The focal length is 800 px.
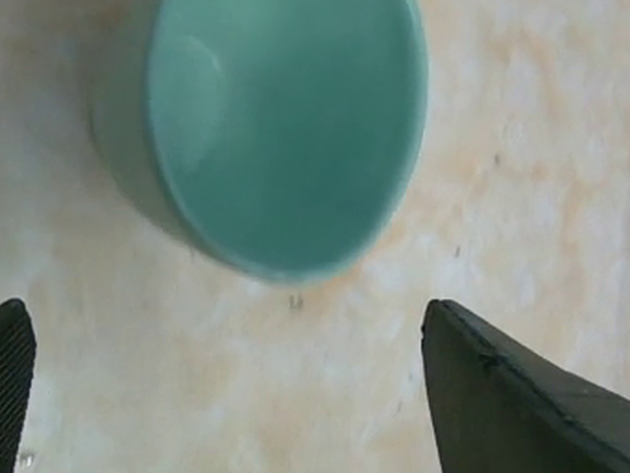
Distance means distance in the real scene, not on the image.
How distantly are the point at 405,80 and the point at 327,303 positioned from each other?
0.092 meters

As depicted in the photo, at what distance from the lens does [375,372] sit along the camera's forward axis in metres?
0.294

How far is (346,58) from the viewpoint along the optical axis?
21.8 centimetres

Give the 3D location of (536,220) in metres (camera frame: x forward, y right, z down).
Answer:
(0.365, 0.096, -0.007)

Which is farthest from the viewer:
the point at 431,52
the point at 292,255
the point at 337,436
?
the point at 431,52

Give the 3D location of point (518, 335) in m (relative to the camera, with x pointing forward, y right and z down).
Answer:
(0.356, 0.086, 0.042)

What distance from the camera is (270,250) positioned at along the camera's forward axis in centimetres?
19.1

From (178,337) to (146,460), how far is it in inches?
1.44

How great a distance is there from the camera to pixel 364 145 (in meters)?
0.216

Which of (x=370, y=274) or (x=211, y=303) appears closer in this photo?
(x=211, y=303)

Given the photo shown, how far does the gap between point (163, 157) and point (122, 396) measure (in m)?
0.092

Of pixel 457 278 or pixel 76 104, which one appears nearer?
pixel 76 104

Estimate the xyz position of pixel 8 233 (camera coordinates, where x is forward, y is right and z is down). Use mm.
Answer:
(198, -79, -1)

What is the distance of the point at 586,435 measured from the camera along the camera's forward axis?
0.091 m

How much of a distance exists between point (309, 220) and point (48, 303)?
7.2 cm

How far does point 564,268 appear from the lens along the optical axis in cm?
38.1

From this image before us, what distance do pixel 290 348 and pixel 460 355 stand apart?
0.142 metres

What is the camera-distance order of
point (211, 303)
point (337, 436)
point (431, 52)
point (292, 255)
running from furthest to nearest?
point (431, 52) > point (337, 436) > point (211, 303) > point (292, 255)

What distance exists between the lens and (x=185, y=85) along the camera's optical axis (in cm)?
22.7

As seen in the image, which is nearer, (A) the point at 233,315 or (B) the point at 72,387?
(B) the point at 72,387

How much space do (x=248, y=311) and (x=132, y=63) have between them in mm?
109

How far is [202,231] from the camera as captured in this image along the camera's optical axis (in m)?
0.167

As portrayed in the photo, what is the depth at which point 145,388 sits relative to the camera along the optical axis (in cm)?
22.8
